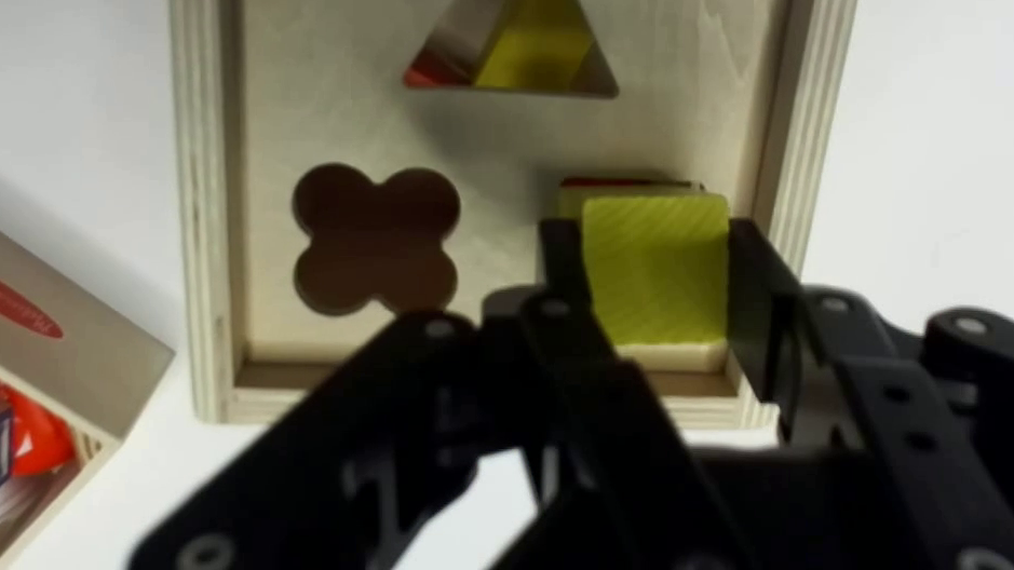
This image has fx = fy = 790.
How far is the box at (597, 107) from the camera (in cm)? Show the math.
True span: about 14.1 cm
Edges: (177, 107), (833, 107)
Span in the image = 833 - 177 = 656 px
Distance = focal length * true span / span in the image = 790 * 14.1 / 656 = 17.0 cm
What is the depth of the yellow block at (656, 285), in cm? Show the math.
True span: about 3.0 cm
Edges: (654, 195), (658, 343)
Span in the image = sqrt((658 - 654)^2 + (343 - 195)^2) = 148 px
Distance = focal length * true span / span in the image = 790 * 3.0 / 148 = 16.0 cm
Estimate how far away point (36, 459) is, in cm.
29.5
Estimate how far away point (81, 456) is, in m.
0.280
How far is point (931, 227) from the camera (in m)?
0.350
